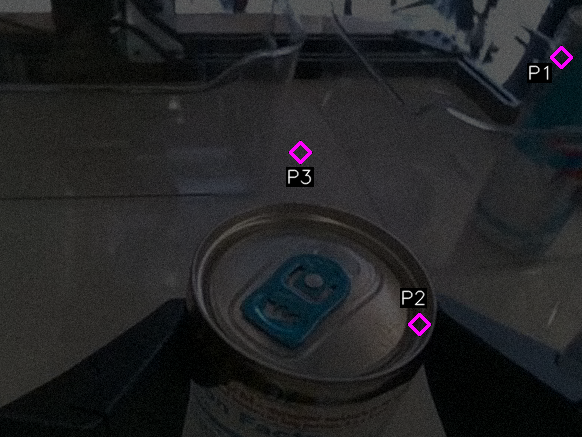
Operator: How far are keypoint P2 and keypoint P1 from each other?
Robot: 9.0 in
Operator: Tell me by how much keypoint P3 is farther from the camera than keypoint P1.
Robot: 5.2 in
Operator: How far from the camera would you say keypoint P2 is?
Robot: 3.7 in
